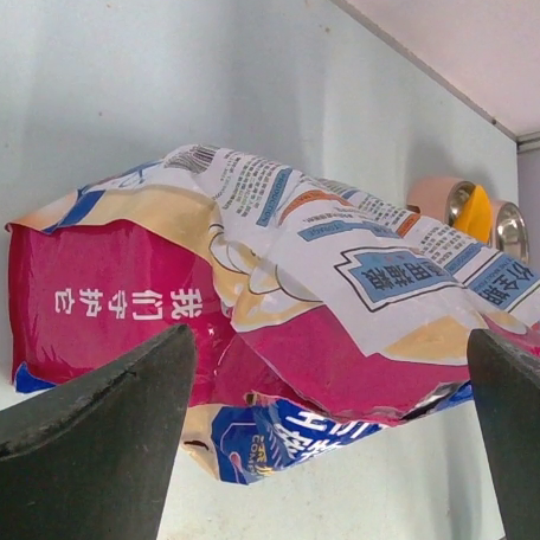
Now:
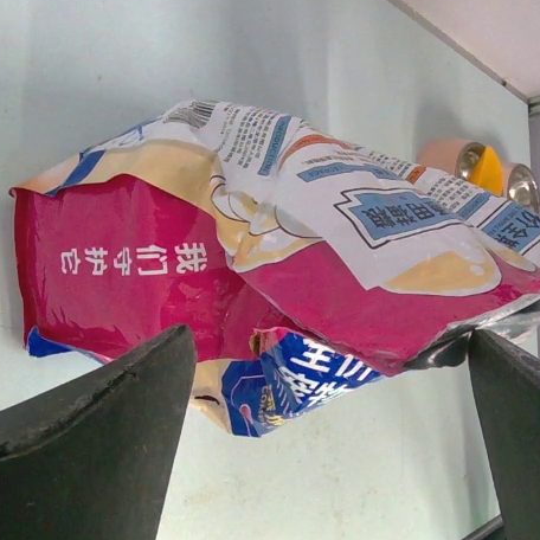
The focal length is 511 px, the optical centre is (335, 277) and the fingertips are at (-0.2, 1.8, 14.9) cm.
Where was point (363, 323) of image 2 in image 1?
[360, 390]
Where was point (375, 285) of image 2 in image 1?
[375, 352]
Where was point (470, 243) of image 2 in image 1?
[465, 307]
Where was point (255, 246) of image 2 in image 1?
[255, 306]
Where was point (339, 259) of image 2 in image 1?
[339, 325]
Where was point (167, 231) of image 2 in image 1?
[164, 277]
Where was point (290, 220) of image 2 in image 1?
[291, 282]
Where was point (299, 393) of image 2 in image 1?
[291, 449]
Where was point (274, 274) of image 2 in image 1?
[273, 337]
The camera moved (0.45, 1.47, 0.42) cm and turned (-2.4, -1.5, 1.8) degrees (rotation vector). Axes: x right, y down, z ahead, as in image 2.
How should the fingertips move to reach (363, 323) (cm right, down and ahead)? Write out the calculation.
In image 1: (360, 390)
Lens distortion: small
With the camera's turn undone = (360, 390) rotated by (2.4, 1.5, -1.8) degrees = (376, 367)
Parallax in y = 367 − 323 = 44 px
Pixels from centre = 367 − 277 = 90 px
Depth = (focal length × move down − pixels from centre × move ahead) / parallax = (511 × 1.47 − 90 × 0.42) / 44 = (751.17 − 37.8) / 44 = 713.37 / 44 = 16.2 cm
Right of the camera = (x − centre x) × depth / focal length = (363 − 335) × 16.2 / 511 = 0.9 cm
Down from the camera = (y − centre y) × depth / focal length = (323 − 277) × 16.2 / 511 = 1.5 cm
From the fingertips = (right, down, depth) − fingertips = (0.9, 1.5, 16.2) − (-0.2, 1.8, 14.9) = (1.1, -0.3, 1.3) cm
Between the fingers? maybe
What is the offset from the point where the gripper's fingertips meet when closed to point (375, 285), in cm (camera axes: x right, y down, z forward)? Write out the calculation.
In image 1: (375, 352)
Lens distortion: small
With the camera's turn undone = (375, 352) rotated by (2.4, 1.5, -1.8) degrees = (390, 329)
Parallax in y = 329 − 285 = 44 px
Pixels from centre = 329 − 277 = 52 px
Depth = (focal length × move down − pixels from centre × move ahead) / parallax = (511 × 1.47 − 52 × 0.42) / 44 = (751.17 − 21.84) / 44 = 729.33 / 44 = 16.6 cm
Right of the camera = (x − centre x) × depth / focal length = (375 − 335) × 16.6 / 511 = 1.3 cm
Down from the camera = (y − centre y) × depth / focal length = (285 − 277) × 16.6 / 511 = 0.3 cm
From the fingertips = (right, down, depth) − fingertips = (1.3, 0.3, 16.6) − (-0.2, 1.8, 14.9) = (1.5, -1.5, 1.7) cm
Between the fingers? no
